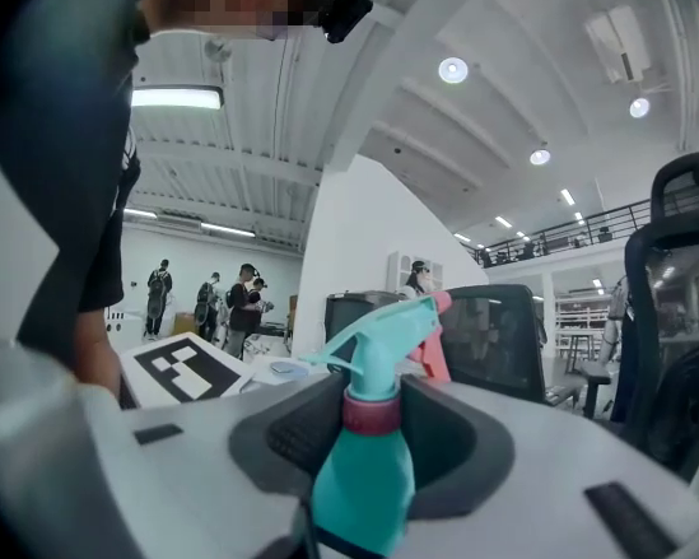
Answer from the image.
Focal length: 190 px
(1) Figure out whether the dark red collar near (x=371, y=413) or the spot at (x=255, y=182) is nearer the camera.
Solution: The dark red collar near (x=371, y=413)
